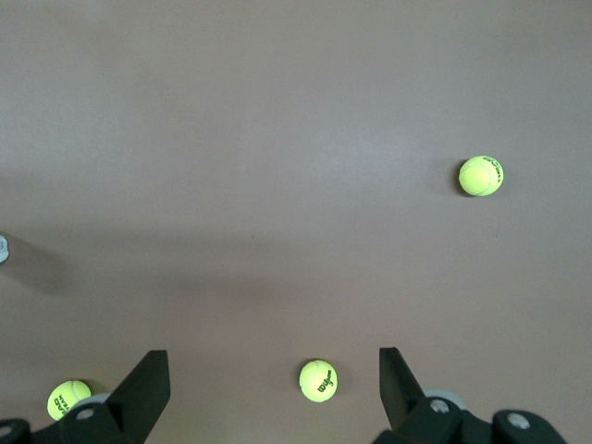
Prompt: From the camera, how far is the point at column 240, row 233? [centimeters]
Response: 64.7

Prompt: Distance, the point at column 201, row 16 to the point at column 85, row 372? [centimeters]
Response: 69.3

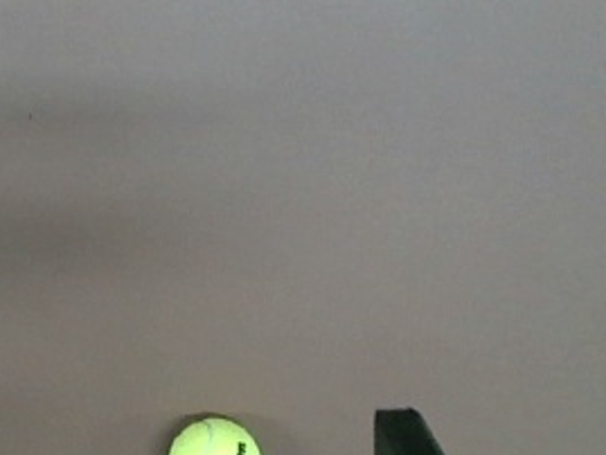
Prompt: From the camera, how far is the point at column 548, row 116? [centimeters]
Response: 63.3

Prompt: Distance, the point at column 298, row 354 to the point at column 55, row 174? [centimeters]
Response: 22.0

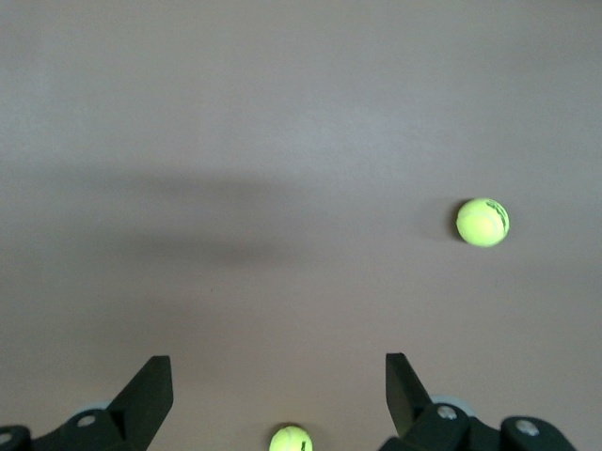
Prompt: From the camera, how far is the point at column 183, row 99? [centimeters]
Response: 49.3

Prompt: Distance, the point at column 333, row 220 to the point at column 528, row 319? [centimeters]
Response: 35.0

